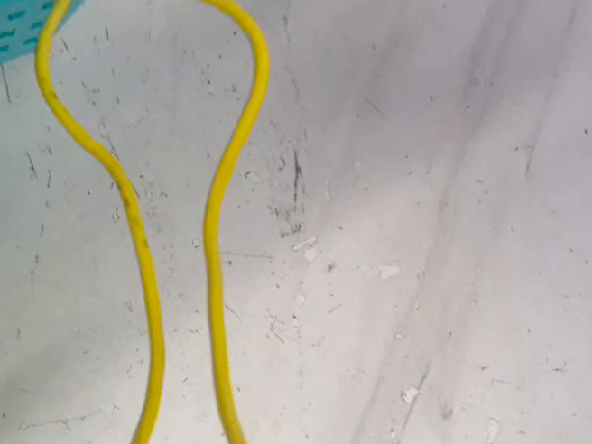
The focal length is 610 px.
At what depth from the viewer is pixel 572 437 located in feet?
0.926

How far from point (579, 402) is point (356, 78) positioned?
6.41 inches

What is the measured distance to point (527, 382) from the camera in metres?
0.279

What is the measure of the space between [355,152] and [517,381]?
11.3 centimetres

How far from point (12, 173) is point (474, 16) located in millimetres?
235

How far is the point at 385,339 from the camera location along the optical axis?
0.822ft

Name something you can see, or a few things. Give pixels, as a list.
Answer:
- yellow cable (146, 274)

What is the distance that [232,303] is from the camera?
223 millimetres

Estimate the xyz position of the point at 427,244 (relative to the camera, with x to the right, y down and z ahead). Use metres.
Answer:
(0.051, 0.010, 0.275)

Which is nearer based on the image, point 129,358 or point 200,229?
point 129,358

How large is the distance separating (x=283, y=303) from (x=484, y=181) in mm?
118

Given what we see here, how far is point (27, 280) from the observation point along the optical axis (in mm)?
188

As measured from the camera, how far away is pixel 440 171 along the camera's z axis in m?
0.290

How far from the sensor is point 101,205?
20.8 centimetres

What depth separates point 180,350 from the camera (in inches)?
8.17

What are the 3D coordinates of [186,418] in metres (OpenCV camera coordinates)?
(-0.038, 0.063, 0.201)

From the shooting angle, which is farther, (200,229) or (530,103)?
(530,103)

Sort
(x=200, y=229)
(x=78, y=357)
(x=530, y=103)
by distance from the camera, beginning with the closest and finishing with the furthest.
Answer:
(x=78, y=357), (x=200, y=229), (x=530, y=103)
